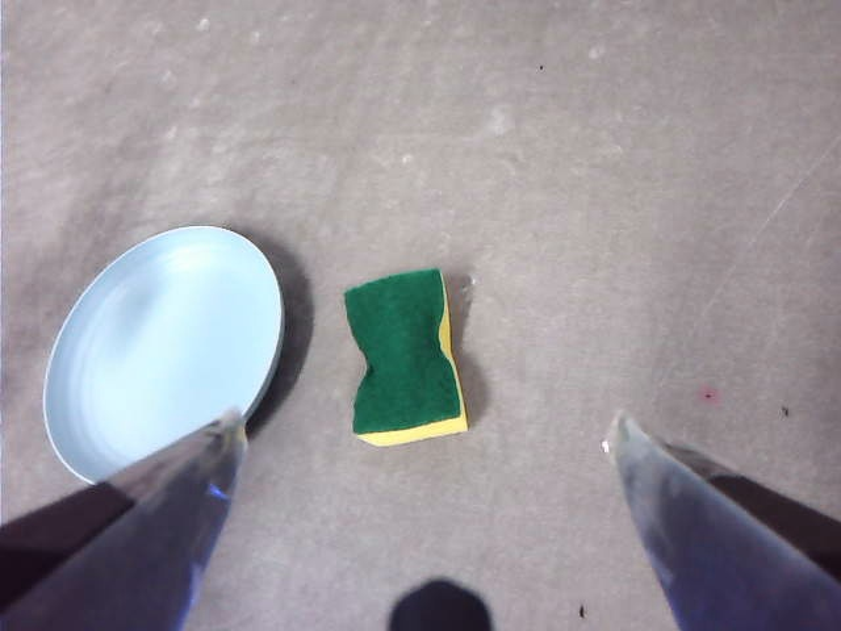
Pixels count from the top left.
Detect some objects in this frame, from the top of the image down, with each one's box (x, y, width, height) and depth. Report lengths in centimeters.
1. light blue plate: [43, 226, 241, 255], 45.5 cm
2. green yellow sponge: [344, 269, 124, 177], 34.5 cm

